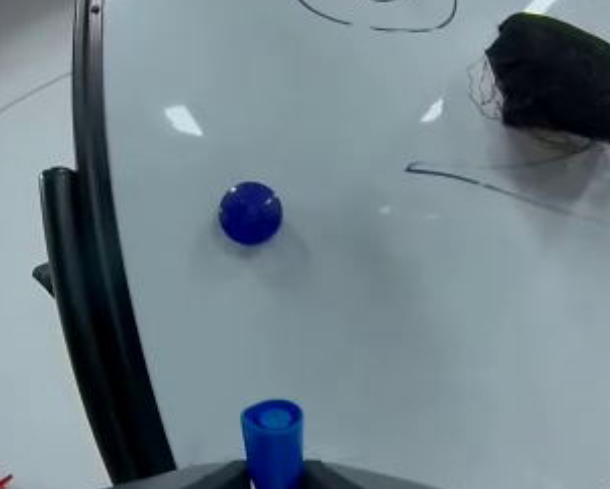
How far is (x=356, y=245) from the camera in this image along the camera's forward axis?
0.152 meters

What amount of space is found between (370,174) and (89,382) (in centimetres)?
18.2

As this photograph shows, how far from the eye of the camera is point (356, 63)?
0.163 meters

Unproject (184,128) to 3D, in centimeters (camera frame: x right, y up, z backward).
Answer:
(-6.1, 6.3, -15.2)

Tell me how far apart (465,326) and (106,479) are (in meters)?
1.418

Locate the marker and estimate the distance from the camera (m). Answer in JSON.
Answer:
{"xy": [275, 457], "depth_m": 0.085}

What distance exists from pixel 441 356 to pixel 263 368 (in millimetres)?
96

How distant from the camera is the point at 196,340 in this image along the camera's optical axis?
14.1 cm

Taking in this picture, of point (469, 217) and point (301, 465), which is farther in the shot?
point (469, 217)

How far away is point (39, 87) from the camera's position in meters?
1.120

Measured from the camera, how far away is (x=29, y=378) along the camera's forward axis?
881mm

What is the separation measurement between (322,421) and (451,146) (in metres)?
0.164

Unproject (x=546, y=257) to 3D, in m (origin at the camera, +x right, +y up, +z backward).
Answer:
(0.145, -0.002, -0.161)

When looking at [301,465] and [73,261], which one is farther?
[73,261]

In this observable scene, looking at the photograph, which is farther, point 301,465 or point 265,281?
point 265,281

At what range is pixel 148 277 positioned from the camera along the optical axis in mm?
142

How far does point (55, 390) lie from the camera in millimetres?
883

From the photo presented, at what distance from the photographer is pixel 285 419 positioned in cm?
9.2
